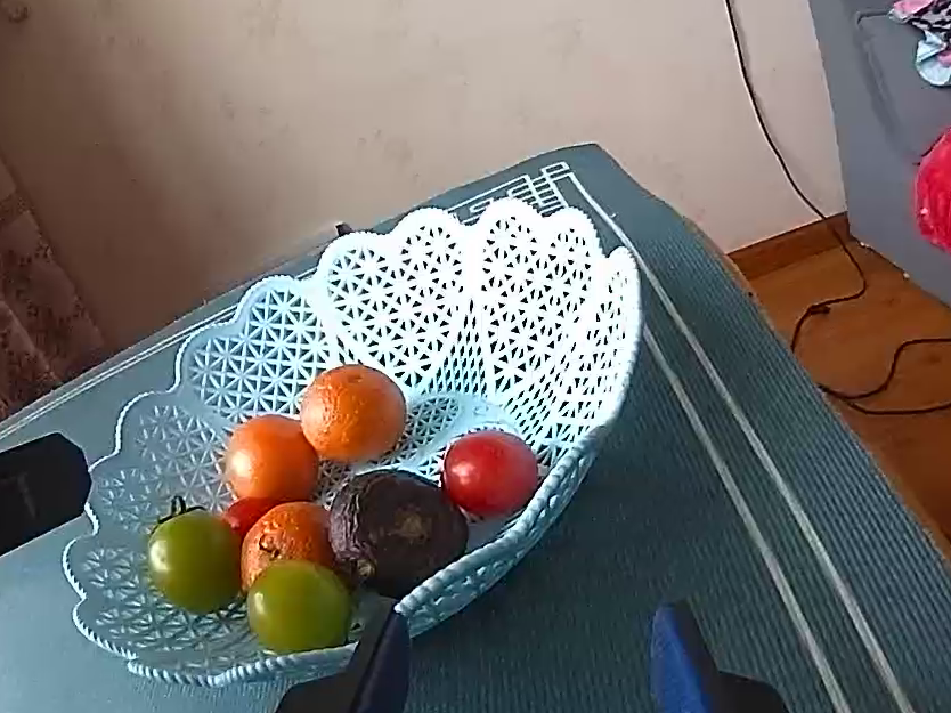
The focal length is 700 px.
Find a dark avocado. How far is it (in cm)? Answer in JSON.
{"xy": [395, 526], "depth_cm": 20.3}
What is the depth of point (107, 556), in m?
0.216
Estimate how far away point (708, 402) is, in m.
0.244
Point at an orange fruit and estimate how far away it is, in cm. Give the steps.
Position in the image: (350, 413)
Endpoints: (300, 412), (405, 412)
Size in the image = 405 - 300 = 105 px
Actual size ≈ 4.0 cm
Distance from the camera = focal length × actual size / size in the image = 700 × 4.0 / 105 = 26.7 cm
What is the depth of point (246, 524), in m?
0.234
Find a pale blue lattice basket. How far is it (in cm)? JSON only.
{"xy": [502, 319], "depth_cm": 28.0}
